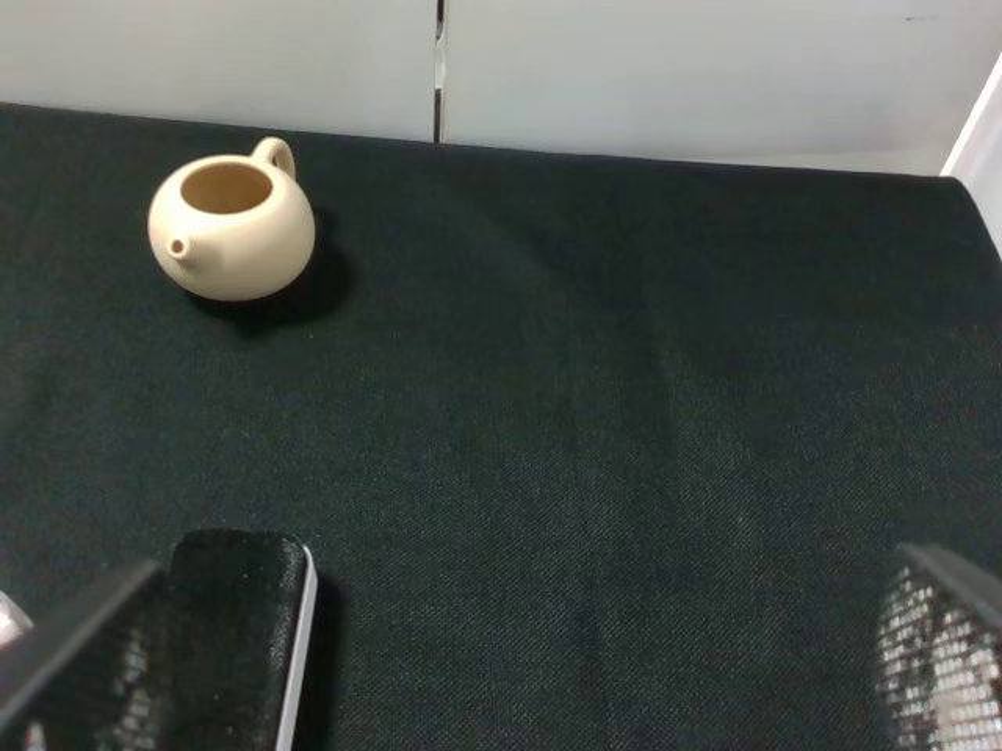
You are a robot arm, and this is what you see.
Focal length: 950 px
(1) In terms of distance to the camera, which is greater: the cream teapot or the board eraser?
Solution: The cream teapot
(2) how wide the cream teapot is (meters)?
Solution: About 0.084 meters
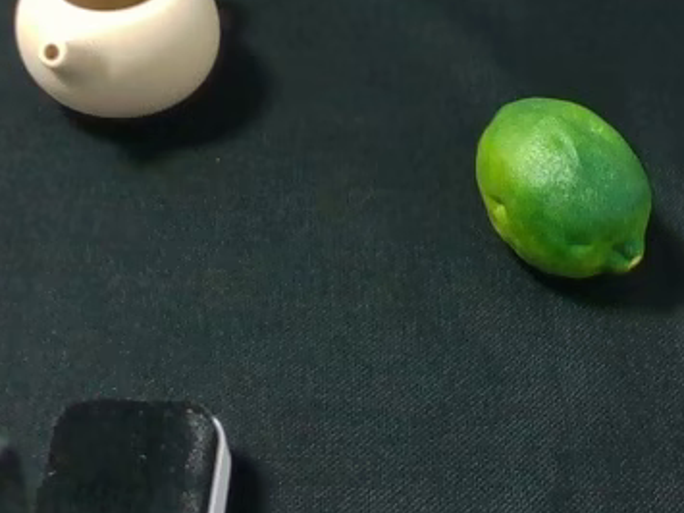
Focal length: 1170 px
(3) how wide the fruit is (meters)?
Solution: About 0.069 meters
